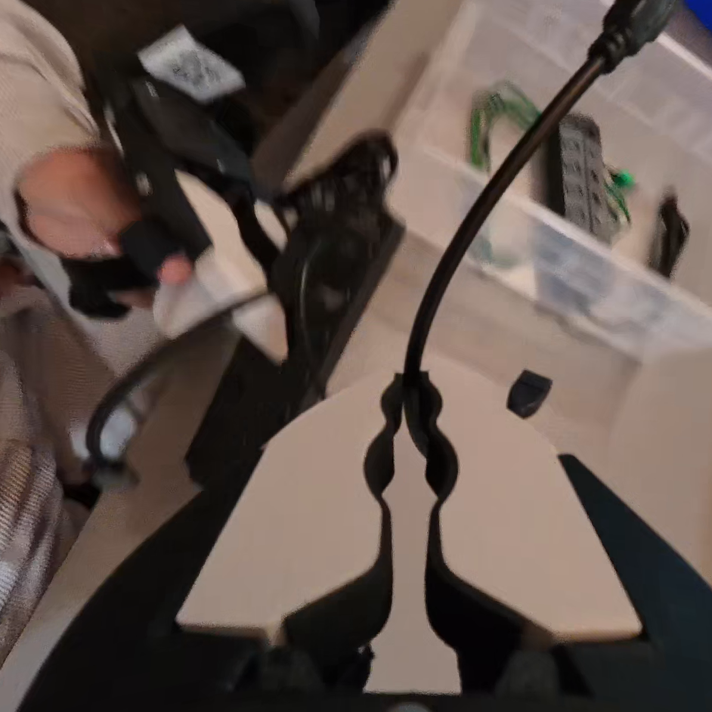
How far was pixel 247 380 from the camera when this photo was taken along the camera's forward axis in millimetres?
249

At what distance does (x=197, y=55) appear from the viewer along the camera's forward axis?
255 mm

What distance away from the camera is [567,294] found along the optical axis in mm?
369

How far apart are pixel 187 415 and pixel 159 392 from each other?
28 millimetres

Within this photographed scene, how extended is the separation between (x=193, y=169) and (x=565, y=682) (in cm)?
25.8

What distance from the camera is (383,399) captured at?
0.112 metres

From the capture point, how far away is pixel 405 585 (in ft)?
1.027

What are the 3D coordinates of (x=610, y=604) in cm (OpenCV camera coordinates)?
(3.6, 3.6, 6.1)

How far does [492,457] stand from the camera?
0.300ft

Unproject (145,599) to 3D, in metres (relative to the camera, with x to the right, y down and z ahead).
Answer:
(-0.029, 0.035, 0.068)

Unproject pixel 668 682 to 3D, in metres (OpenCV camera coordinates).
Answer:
(0.039, 0.040, 0.051)

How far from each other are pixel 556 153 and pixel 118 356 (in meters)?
0.408

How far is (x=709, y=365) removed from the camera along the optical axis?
421 millimetres

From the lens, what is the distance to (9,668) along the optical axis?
0.870 feet

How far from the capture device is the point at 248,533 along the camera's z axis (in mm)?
78
